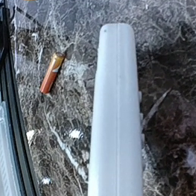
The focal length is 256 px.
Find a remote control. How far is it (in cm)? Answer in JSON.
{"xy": [117, 129], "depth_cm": 8.0}
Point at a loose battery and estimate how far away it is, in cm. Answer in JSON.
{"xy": [52, 72], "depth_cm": 24.0}
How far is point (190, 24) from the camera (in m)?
0.123
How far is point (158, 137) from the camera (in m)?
0.129
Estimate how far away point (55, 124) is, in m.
0.230
